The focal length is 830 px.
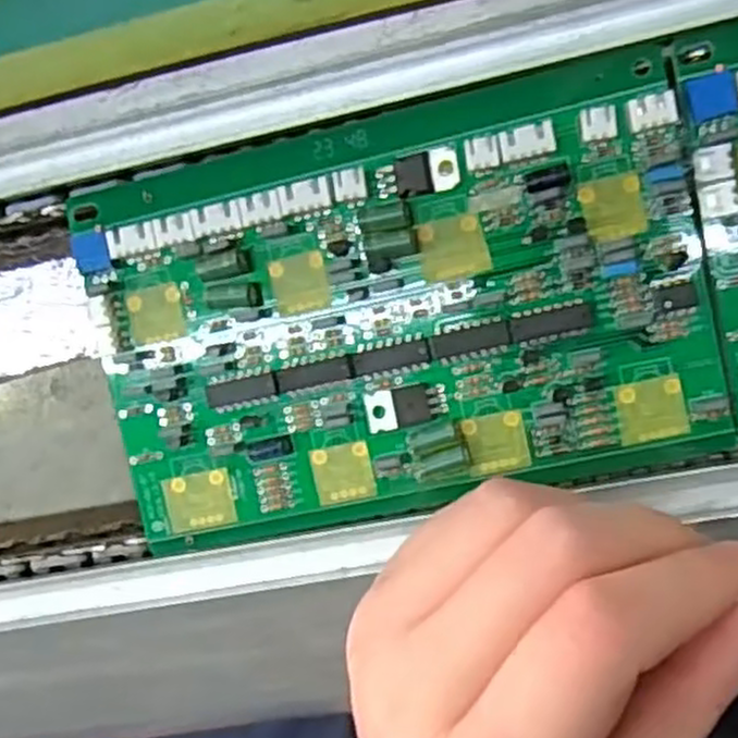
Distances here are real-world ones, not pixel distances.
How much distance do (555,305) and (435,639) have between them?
9.0cm

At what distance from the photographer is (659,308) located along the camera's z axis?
0.657ft

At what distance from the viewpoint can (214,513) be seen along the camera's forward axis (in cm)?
22.5

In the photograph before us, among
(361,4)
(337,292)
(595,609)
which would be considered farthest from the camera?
(337,292)

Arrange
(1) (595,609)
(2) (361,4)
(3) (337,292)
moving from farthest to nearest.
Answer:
1. (3) (337,292)
2. (2) (361,4)
3. (1) (595,609)

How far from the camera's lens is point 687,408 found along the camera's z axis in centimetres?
20.2

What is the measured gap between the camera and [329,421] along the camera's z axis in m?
0.216

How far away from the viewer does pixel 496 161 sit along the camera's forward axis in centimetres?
19.9

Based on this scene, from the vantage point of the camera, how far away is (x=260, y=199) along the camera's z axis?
0.687 feet

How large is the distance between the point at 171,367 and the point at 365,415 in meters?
0.052

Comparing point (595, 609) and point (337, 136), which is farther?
point (337, 136)

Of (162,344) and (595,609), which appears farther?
(162,344)

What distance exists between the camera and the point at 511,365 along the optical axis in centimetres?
20.7

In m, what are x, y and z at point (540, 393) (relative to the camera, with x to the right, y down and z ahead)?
(0.043, 0.006, 0.207)

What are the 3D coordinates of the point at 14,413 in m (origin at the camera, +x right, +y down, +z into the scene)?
(-0.146, 0.018, 0.348)

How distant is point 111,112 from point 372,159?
0.066 m

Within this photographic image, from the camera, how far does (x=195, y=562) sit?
0.222m

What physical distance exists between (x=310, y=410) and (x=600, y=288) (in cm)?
7.9

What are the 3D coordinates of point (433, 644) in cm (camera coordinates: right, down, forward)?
(1.2, 5.0, 15.1)

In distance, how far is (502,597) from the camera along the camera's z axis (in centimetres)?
14.6

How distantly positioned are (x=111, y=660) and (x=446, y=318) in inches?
5.03

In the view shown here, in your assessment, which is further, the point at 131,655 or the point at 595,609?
the point at 131,655

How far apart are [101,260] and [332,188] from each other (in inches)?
2.52
